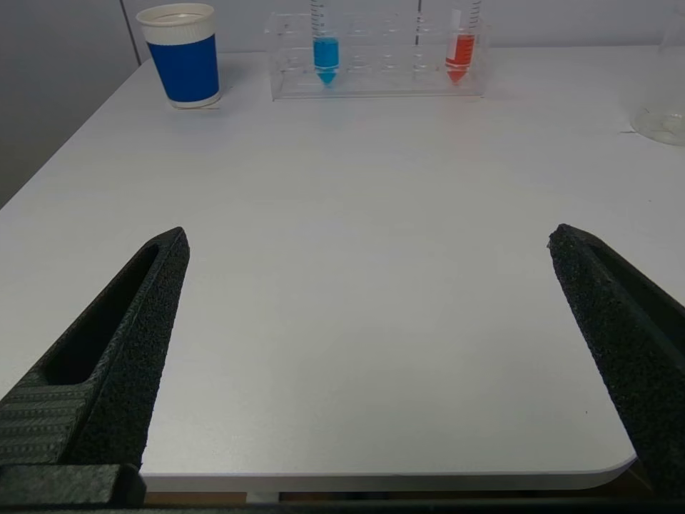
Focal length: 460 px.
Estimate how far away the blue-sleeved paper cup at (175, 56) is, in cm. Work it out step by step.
Physical size ≈ 6.3 cm
Edge pixels: (153, 58), (215, 53)
Apparent size = √((215 − 153)² + (58 − 53)²) = 62 px
Distance from the camera = focal length × physical size / apparent size = 460 × 6.3 / 62 = 46.7 cm
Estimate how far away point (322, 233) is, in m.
0.337
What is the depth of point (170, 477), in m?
0.208
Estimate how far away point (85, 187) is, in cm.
39.4
